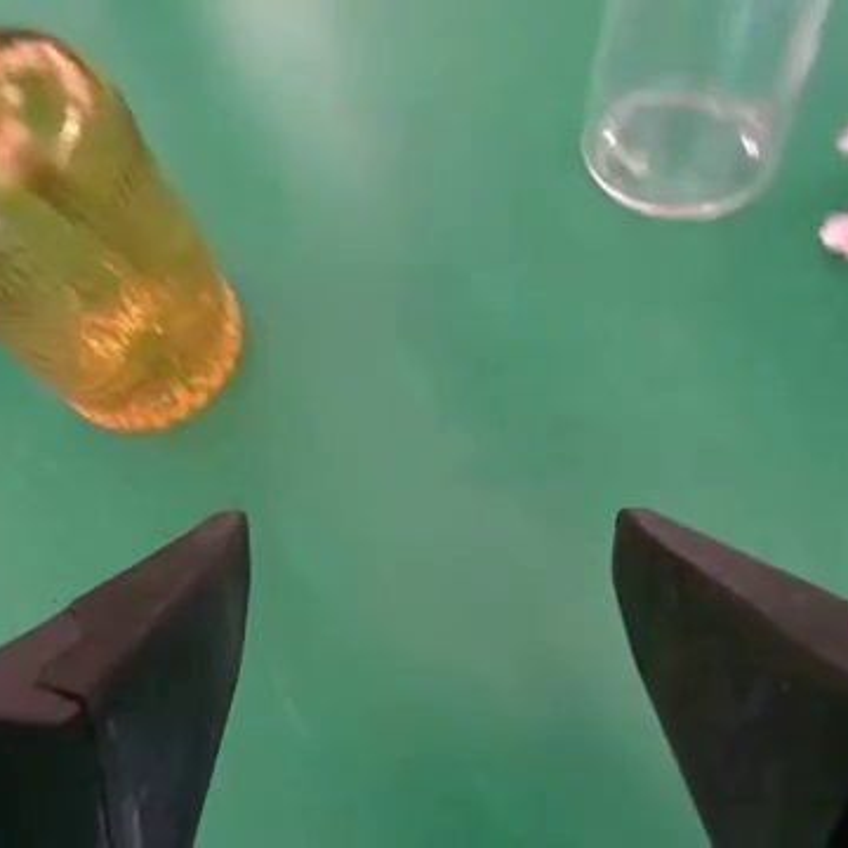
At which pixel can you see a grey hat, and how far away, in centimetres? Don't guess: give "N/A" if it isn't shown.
N/A
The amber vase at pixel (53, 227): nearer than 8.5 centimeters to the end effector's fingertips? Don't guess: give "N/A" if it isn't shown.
nope
